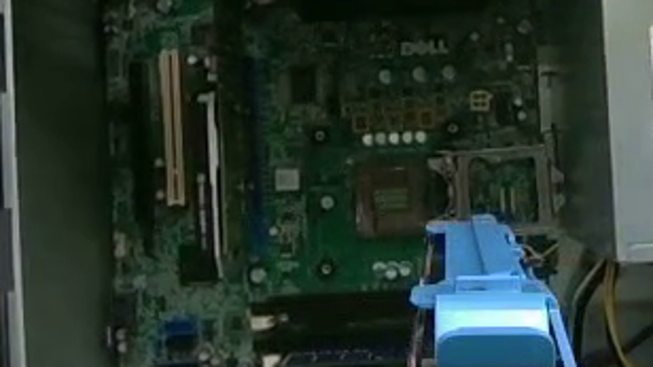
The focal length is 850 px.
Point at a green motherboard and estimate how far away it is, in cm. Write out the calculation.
Pixel: (291, 149)
Opposite edges: (113, 203), (554, 190)
Span in the image = sqrt((554 - 113)**2 + (203 - 190)**2) = 441 px
Real span ~ 24.5 cm
Distance from the camera = focal length * real span / span in the image = 850 * 24.5 / 441 = 47.2 cm
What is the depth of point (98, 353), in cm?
44.2
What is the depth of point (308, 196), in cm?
47.1
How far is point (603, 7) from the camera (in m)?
0.335
